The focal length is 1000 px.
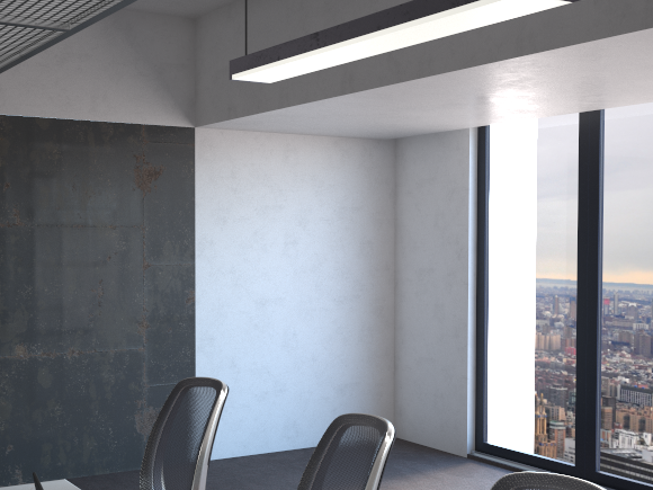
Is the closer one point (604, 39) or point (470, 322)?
point (604, 39)

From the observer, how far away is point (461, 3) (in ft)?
10.8

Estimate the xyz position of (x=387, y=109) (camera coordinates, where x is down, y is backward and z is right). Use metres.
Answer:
(-0.87, -6.48, 0.40)

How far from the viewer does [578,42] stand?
428cm

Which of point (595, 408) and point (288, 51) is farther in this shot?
point (595, 408)

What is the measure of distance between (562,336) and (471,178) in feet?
4.82

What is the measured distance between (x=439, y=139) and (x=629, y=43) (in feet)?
12.5

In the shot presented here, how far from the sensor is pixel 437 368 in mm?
8060

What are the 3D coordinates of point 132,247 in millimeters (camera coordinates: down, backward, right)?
(18, -7302, -1417)

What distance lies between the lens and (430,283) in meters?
8.13

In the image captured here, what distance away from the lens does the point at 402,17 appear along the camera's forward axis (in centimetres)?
356

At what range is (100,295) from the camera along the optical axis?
7.18 metres

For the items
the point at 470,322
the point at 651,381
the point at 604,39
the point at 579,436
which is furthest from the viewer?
the point at 470,322

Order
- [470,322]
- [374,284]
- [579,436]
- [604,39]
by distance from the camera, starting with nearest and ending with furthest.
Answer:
[604,39], [579,436], [470,322], [374,284]

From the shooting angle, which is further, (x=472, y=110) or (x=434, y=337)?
(x=434, y=337)

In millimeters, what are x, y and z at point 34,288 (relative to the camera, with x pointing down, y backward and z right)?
(305, -6923, -2023)

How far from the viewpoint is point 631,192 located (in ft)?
21.3

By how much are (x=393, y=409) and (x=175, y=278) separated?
7.67 feet

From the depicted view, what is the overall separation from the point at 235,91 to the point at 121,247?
4.62 ft

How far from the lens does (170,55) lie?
7454 mm

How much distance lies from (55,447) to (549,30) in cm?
455

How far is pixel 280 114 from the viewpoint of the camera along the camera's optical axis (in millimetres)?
6734

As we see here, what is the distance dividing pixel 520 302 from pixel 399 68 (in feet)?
8.68
